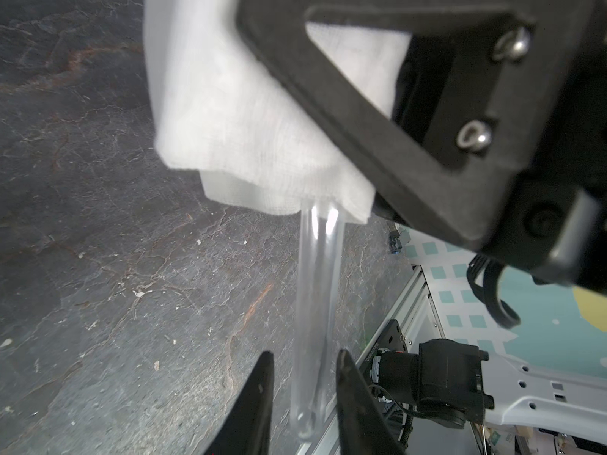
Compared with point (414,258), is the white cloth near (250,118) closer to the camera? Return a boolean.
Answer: true
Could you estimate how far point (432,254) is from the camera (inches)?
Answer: I'd say 24.5 inches.
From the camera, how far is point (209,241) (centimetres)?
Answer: Depth: 25.7 centimetres.
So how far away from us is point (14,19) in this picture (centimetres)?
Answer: It's about 18.2 centimetres away.
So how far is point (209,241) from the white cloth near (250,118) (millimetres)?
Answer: It's about 213 millimetres.
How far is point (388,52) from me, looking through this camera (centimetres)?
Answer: It's 6.7 centimetres away.
